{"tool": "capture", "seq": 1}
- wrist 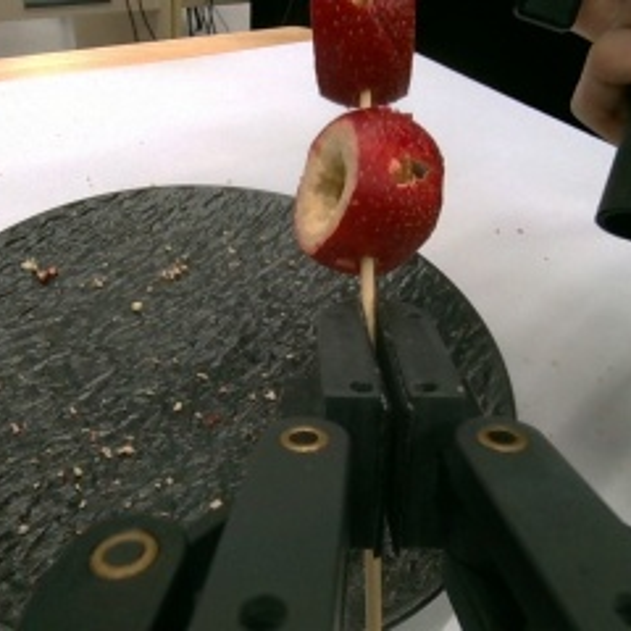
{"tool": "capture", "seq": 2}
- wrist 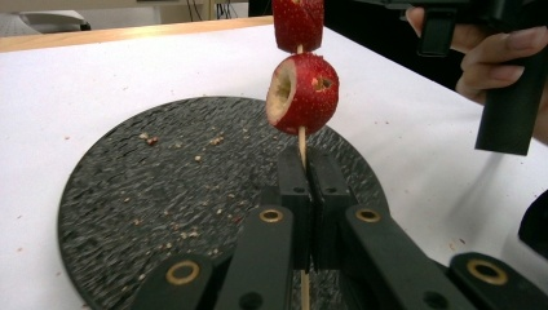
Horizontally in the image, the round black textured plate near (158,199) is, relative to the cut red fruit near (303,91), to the left.
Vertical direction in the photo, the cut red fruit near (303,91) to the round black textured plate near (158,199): down.
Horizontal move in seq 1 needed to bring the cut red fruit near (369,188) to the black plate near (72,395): left.
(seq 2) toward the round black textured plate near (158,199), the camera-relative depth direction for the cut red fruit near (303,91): farther
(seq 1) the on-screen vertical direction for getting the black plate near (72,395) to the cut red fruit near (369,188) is up
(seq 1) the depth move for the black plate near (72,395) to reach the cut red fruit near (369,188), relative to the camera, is closer
